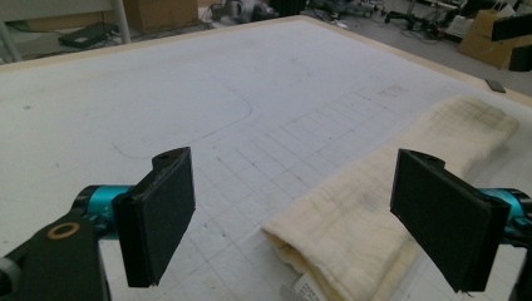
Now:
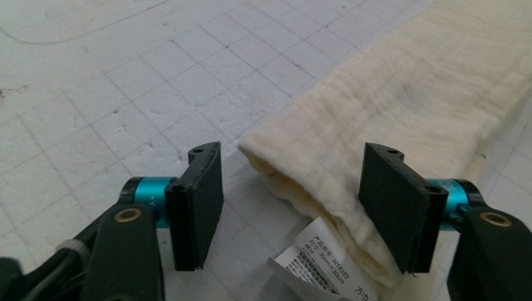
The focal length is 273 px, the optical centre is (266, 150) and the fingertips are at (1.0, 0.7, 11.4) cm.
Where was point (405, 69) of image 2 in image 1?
[365, 184]
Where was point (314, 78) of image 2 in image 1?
[309, 187]
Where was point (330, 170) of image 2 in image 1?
[314, 240]
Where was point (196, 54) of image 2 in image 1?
[233, 168]
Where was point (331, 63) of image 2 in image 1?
[320, 177]
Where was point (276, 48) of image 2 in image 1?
[285, 166]
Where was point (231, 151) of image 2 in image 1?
[254, 231]
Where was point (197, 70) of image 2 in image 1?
[234, 179]
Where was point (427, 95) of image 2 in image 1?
[379, 202]
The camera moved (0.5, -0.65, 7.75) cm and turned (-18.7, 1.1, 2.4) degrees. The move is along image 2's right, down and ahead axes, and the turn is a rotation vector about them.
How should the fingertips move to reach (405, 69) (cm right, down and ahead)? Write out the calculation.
In image 1: (365, 184)
Lens distortion: small
Without the rotation = (365, 184) rotated by (18.7, -1.1, -2.4) degrees = (360, 90)
Disparity in x = 360 - 405 = -45 px
Pixels from centre = 360 - 266 = 94 px
Depth = (focal length * move right - pixels from centre * move ahead) / disparity = (273 * 0.5 - 94 * 7.75) / (-45) = (136.5 - 728.5) / (-45) = -592 / (-45) = 13.2 cm
Right of the camera = (x - centre x) * depth / focal length = (405 - 266) * 13.2 / 273 = 6.7 cm
Down from the camera = (y - centre y) * depth / focal length = (69 - 150) * 13.2 / 273 = -3.9 cm
From the fingertips = (right, down, depth) - fingertips = (6.7, -3.9, 13.2) - (1.0, 0.7, 11.4) = (5.7, -4.6, 1.8) cm
Is that point where the fingertips would close? no
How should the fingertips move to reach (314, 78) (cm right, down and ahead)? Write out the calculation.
In image 1: (309, 187)
Lens distortion: small, but the point shifts too little to triangulate reliably
Depth by eye ~ 14.6 cm
Right of the camera = (x - centre x) * depth / focal length = (314 - 266) * 14.6 / 273 = 2.6 cm
Down from the camera = (y - centre y) * depth / focal length = (78 - 150) * 14.6 / 273 = -3.9 cm
From the fingertips = (right, down, depth) - fingertips = (2.6, -3.9, 14.6) - (1.0, 0.7, 11.4) = (1.6, -4.6, 3.2) cm
Is that point where the fingertips would close? no
